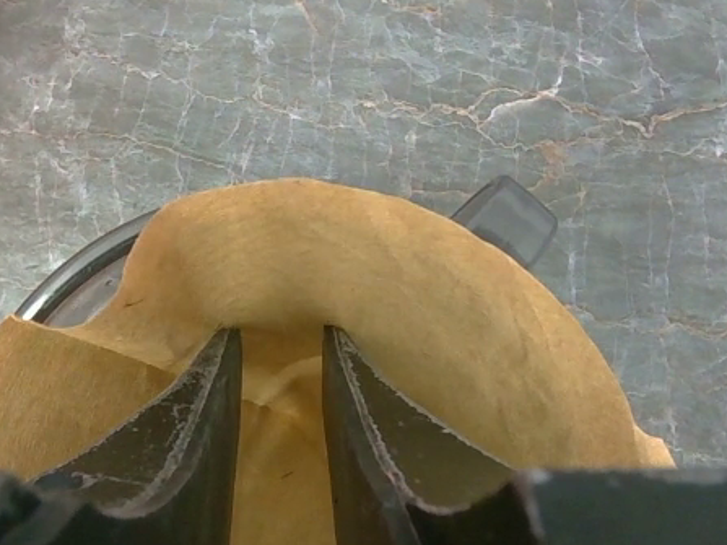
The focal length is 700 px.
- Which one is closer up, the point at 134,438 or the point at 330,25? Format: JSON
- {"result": "point at 134,438"}
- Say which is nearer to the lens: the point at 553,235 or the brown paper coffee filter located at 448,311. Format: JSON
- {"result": "brown paper coffee filter located at 448,311"}
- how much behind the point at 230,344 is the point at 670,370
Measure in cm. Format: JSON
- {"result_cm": 20.7}
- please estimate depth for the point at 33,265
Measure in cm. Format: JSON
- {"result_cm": 30.7}
